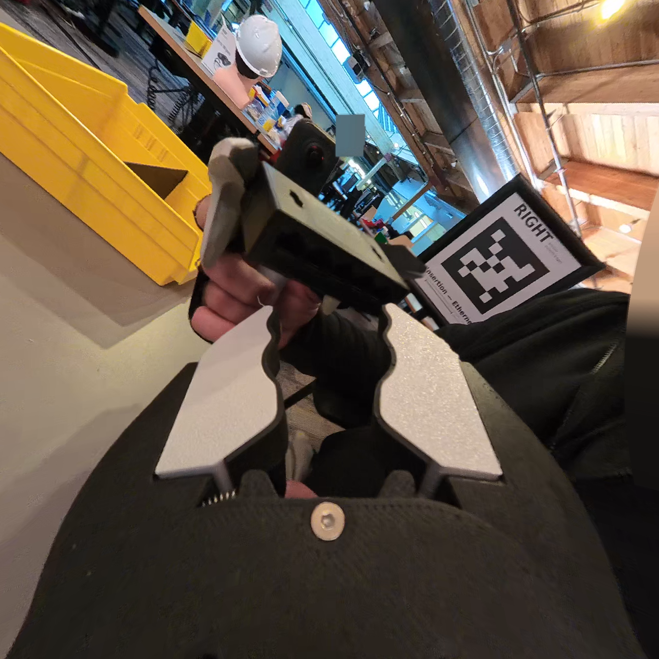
Distance of the surface at <605, 457> from the lens?
About 0.7 feet from the camera.
Is the surface at <114, 197> in excess of 1.5 feet from the lens? Yes or no?
No
Does the gap between the lens and the surface at <623, 35> exceed 5.4 feet? Yes or no?
Yes
